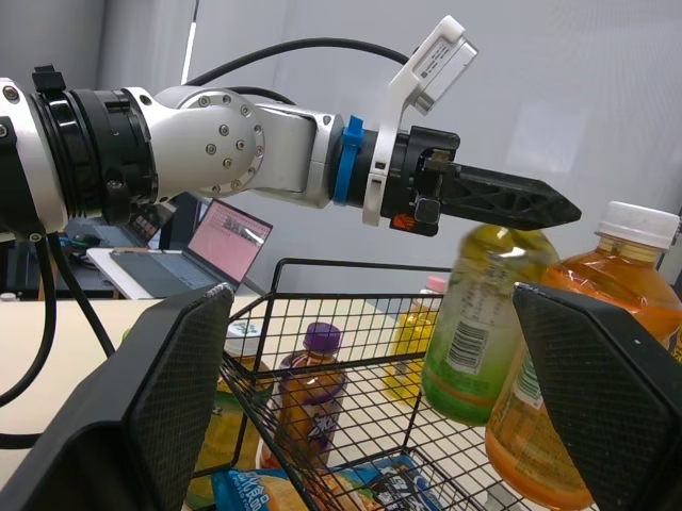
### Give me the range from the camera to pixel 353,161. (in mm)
Roughly 236 mm.

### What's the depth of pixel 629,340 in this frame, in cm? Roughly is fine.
7 cm.

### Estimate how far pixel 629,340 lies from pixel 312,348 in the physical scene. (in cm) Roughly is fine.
Looks like 30 cm.

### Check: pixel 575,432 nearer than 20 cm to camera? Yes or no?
Yes.

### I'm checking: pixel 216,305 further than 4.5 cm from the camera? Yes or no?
Yes.

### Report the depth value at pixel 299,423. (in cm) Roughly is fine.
34 cm, roughly.

